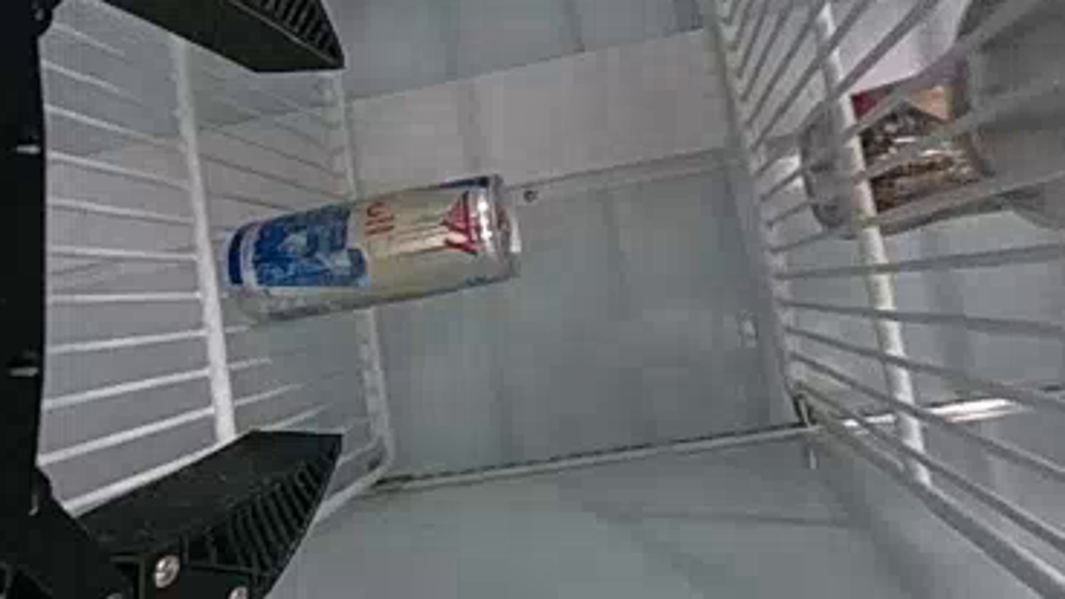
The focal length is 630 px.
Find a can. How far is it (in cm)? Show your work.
Pixel: (418, 244)
Opposite edges: (362, 201), (381, 303)
Size in pixels = √((381 - 362)² + (303 - 201)²) = 104 px
True size ≈ 4.9 cm
Depth = focal length · true size / size in pixels = 630 · 4.9 / 104 = 29.7 cm
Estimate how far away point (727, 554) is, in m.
0.24
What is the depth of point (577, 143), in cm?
44.1
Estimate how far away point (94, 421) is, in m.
0.46
